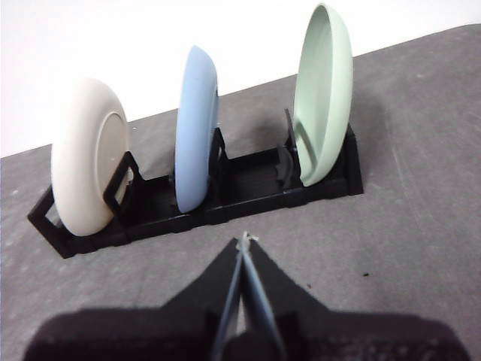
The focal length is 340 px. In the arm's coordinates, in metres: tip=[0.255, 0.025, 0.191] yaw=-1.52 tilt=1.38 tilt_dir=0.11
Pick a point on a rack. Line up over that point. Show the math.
Rack: pixel (195, 207)
Spot straight below the gripper: below the image
Offset right in the image ≈ -0.094 m
Offset up in the image ≈ 0.216 m
Image right, in the arm's axes = (cos(yaw), sin(yaw)) = (cos(-1.52), sin(-1.52)) = (0.051, -0.999)
Image up, in the arm's axes = (-sin(yaw), cos(yaw)) = (0.999, 0.051)
Move = offset right × image right + offset up × image up = -0.094 × (0.051, -0.999) + 0.216 × (0.999, 0.051) = (0.211, 0.105) m
Goal = tip + move = (0.255, 0.025) + (0.211, 0.105) = (0.466, 0.130) m
Distance to move = √(0.211² + 0.105²) = 0.236 m
Lined up already (within 0.02 m)? 0.236 ≥ 0.02, so no
